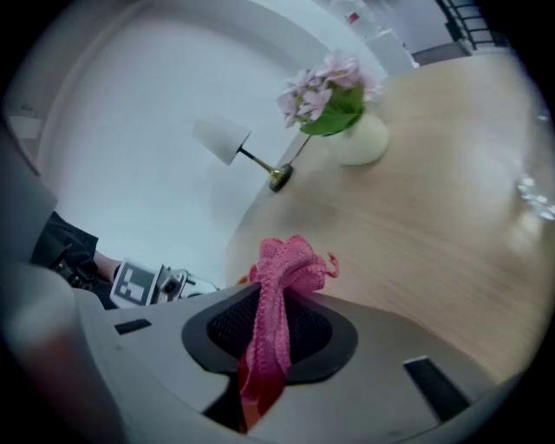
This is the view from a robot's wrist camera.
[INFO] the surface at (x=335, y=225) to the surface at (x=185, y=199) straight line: 76.6 cm
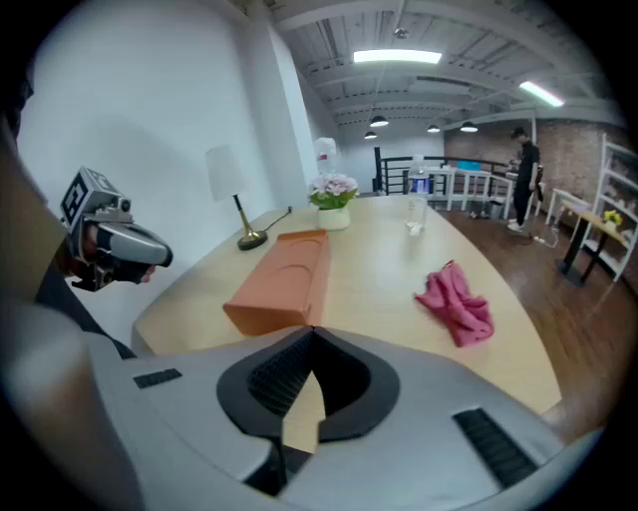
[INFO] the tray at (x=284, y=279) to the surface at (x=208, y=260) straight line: 49.4 cm
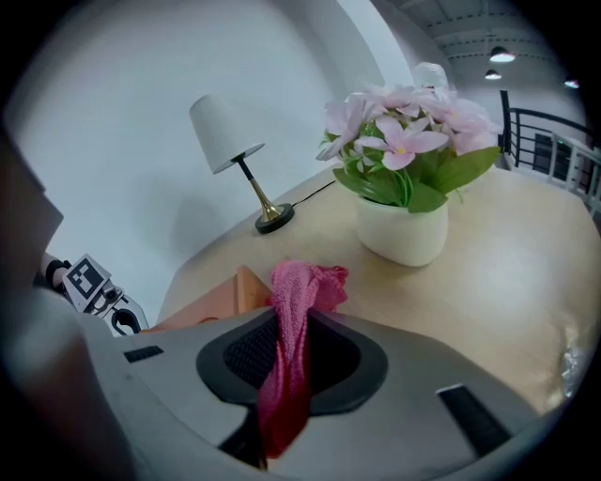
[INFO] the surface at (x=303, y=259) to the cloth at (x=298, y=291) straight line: 15.0 cm
